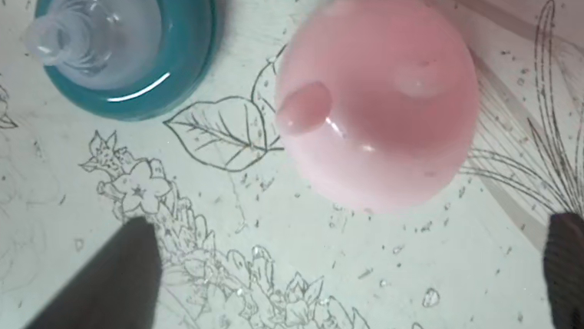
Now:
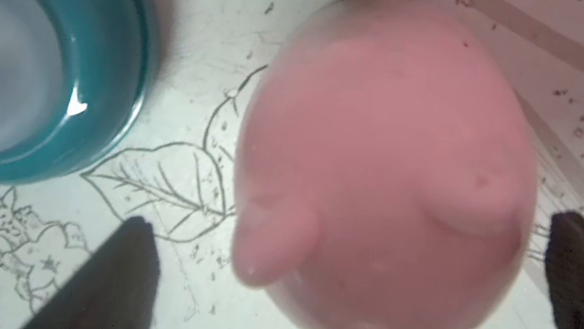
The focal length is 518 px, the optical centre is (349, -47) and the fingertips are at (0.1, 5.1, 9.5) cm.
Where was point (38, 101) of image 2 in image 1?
[143, 55]
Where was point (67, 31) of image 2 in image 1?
[165, 6]
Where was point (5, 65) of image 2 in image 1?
[126, 27]
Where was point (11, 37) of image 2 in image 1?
[130, 8]
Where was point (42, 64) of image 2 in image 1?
[148, 28]
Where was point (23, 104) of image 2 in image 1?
[133, 57]
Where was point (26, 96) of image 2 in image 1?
[136, 51]
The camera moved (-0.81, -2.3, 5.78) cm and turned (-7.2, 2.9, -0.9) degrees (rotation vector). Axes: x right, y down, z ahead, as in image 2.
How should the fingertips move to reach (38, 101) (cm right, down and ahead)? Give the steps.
In image 1: (143, 55)
Lens distortion: small
Corrected for the turn = (143, 55) rotated by (7.2, -2.9, 0.9) degrees = (115, -13)
Parallax in y = -13 − 101 = -114 px
Pixels from centre = -13 − (-47) = 34 px
Depth = (focal length × move down − pixels from centre × move ahead) / parallax = (518 × (-2.3) − 34 × 5.78) / (-114) = (-1191.4 − 196.52) / (-114) = -1387.92 / (-114) = 12.2 cm
Right of the camera ≈ -7.3 cm
Down from the camera ≈ 3.3 cm
Offset = (right, down, depth) − fingertips = (-7.3, 3.3, 12.2) − (0.1, 5.1, 9.5) = (-7.4, -1.8, 2.7) cm
Is that point where the fingertips would close? no
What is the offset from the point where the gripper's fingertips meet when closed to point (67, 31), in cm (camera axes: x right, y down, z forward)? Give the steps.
In image 1: (165, 6)
Lens distortion: small
Corrected for the turn = (165, 6) rotated by (7.2, -2.9, 0.9) degrees = (136, -62)
Parallax in y = -62 − 31 = -93 px
Pixels from centre = -62 − (-47) = -15 px
Depth = (focal length × move down − pixels from centre × move ahead) / parallax = (518 × (-2.3) − (-15) × 5.78) / (-93) = (-1191.4 − (-86.7)) / (-93) = -1104.7 / (-93) = 11.9 cm
Right of the camera = (x − centre x) × depth / focal length = (67 − 349) × 11.9 / 518 = -6.5 cm
Down from the camera = (y − centre y) × depth / focal length = (31 − (-47)) × 11.9 / 518 = 1.8 cm
Offset = (right, down, depth) − fingertips = (-6.5, 1.8, 11.9) − (0.1, 5.1, 9.5) = (-6.6, -3.3, 2.4) cm
Is that point where the fingertips would close? no
